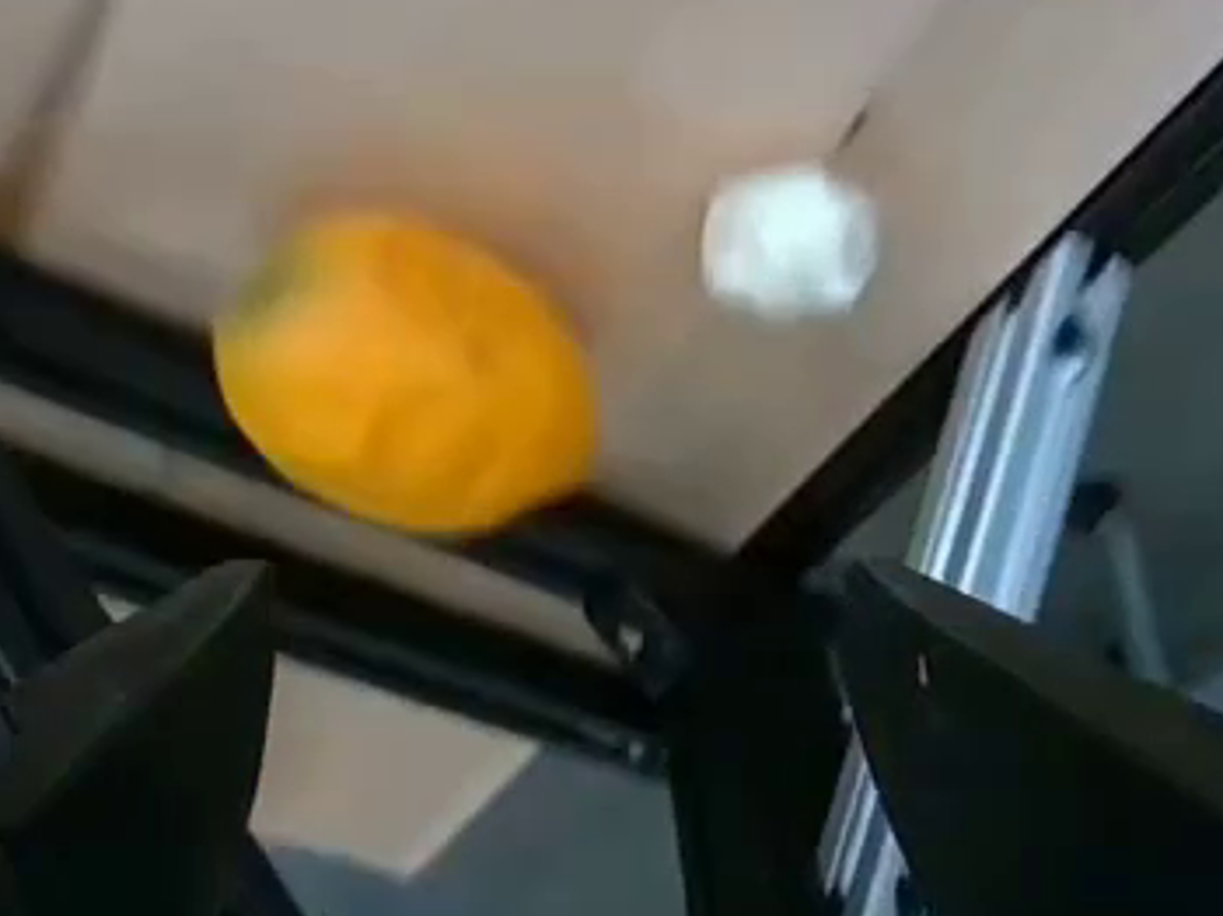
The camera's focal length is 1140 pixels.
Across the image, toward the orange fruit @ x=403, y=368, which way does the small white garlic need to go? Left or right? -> Left.
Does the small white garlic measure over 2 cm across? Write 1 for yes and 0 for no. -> 1
